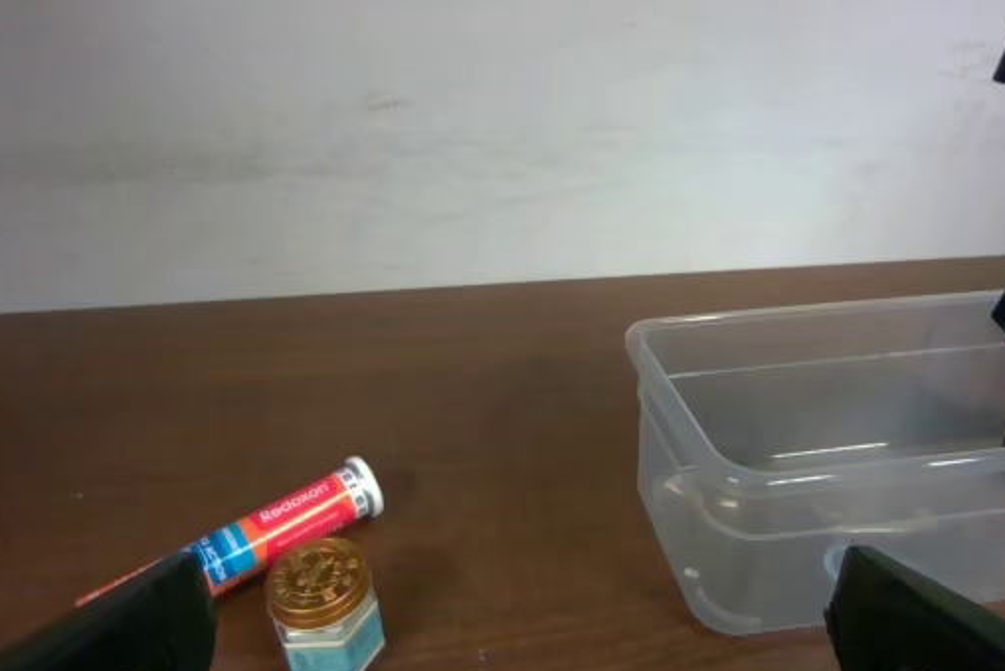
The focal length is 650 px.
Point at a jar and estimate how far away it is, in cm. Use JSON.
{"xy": [321, 600], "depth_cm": 24.3}
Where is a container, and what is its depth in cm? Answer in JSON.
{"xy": [827, 408], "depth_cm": 37.1}
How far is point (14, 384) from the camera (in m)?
0.480
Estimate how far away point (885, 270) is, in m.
0.640
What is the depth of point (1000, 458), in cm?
23.3
